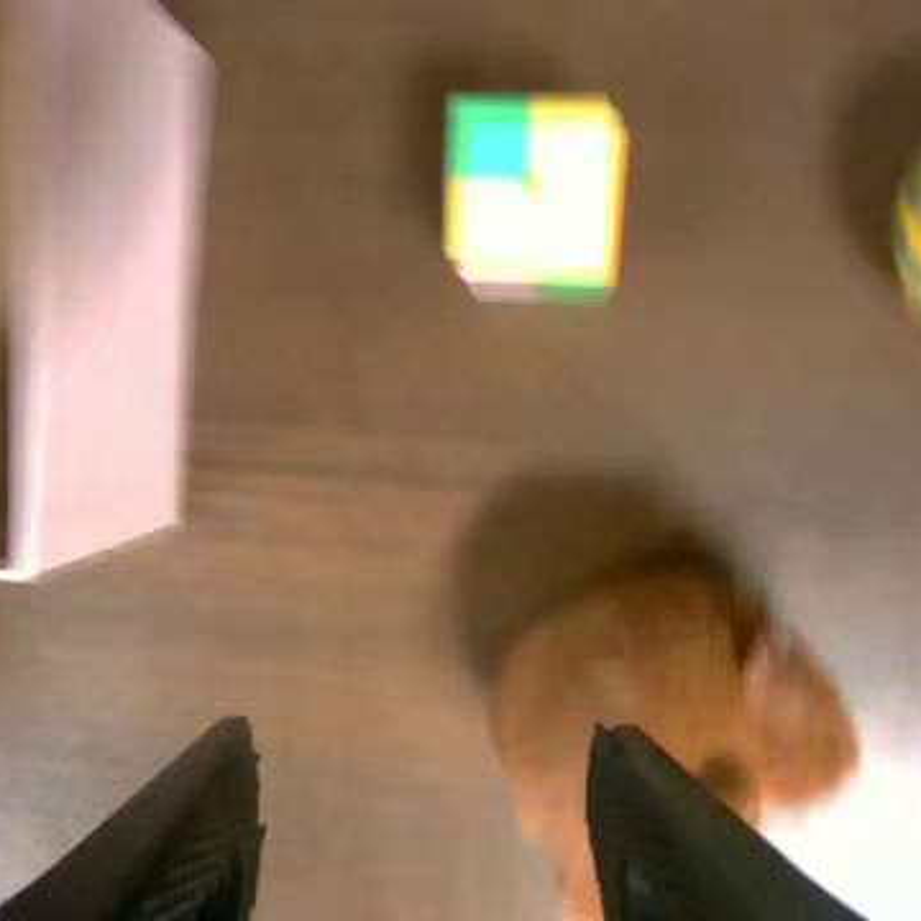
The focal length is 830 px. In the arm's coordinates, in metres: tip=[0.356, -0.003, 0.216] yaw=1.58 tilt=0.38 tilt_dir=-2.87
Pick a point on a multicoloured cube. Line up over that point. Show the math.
Multicoloured cube: pixel (533, 144)
Spot straight below the gripper: (497, 514)
Error right in the image ≈ 0.012 m
Error up in the image ≈ 0.124 m
Image right, in the arm's axes = (cos(yaw), sin(yaw)) = (cos(1.58), sin(1.58)) = (-0.009, 1.000)
Image up, in the arm's axes = (-sin(yaw), cos(yaw)) = (-1.000, -0.009)
Move = error right × image right + error up × image up = 0.012 × (-0.009, 1.000) + 0.124 × (-1.000, -0.009) = (-0.124, 0.011) m
New position = tip + move = (0.356, -0.003) + (-0.124, 0.011) = (0.232, 0.008) m
Length of the move = √((-0.124)² + 0.011²) = 0.124 m
Lined up already (within 0.02 m)? 0.124 ≥ 0.02, so no
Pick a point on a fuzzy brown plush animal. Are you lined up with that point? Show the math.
Fuzzy brown plush animal: pixel (663, 653)
Spot straight below the gripper: (497, 514)
Error right in the image ≈ 0.055 m
Error up in the image ≈ -0.036 m
Image right, in the arm's axes = (cos(yaw), sin(yaw)) = (cos(1.58), sin(1.58)) = (-0.009, 1.000)
Image up, in the arm's axes = (-sin(yaw), cos(yaw)) = (-1.000, -0.009)
Move = error right × image right + error up × image up = 0.055 × (-0.009, 1.000) + (-0.036) × (-1.000, -0.009) = (0.036, 0.055) m
New position = tip + move = (0.356, -0.003) + (0.036, 0.055) = (0.392, 0.052) m
Length of the move = √(0.036² + 0.055²) = 0.066 m
Lined up (within 0.02 m)? 0.066 ≥ 0.02, so no
